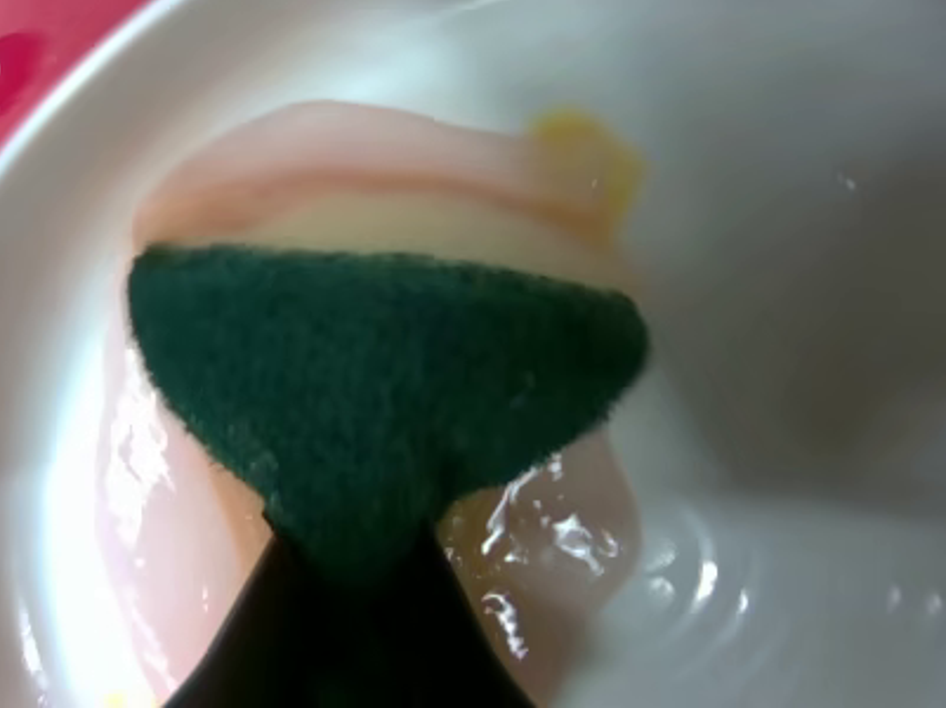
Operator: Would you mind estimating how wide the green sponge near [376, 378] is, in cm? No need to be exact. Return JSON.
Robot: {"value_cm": 3}
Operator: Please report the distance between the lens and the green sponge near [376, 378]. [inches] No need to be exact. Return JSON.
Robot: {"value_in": 3}
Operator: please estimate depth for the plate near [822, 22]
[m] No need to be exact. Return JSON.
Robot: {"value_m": 0.08}
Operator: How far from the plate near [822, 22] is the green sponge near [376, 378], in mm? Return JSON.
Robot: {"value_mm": 58}
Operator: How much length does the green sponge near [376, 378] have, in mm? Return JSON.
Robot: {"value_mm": 46}
